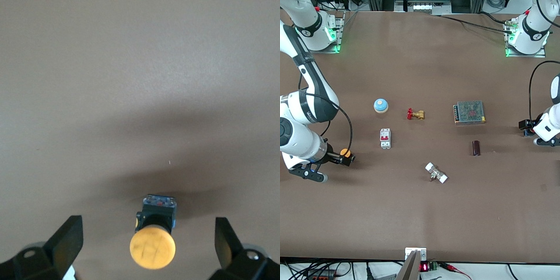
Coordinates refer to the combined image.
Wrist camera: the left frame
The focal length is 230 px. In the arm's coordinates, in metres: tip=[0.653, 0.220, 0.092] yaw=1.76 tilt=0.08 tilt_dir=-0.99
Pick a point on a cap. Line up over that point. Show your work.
Cap: pixel (153, 247)
Where the gripper would land: (162, 180)
Error right in the image ≈ -0.002 m
Error up in the image ≈ -0.032 m
Image right, in the arm's axes = (cos(yaw), sin(yaw)) = (cos(1.76), sin(1.76)) = (-0.188, 0.982)
Image up, in the arm's axes = (-sin(yaw), cos(yaw)) = (-0.982, -0.188)
Move = error right * image right + error up * image up = -0.002 * (-0.188, 0.982) + (-0.032) * (-0.982, -0.188) = (0.032, 0.004) m
New position = tip + move = (0.653, 0.220) + (0.032, 0.004) = (0.685, 0.224) m
Distance to move = sqrt(0.032^2 + 0.004^2) = 0.032 m
Lined up before moving (within 0.02 m)? 0.032 >= 0.02, so no
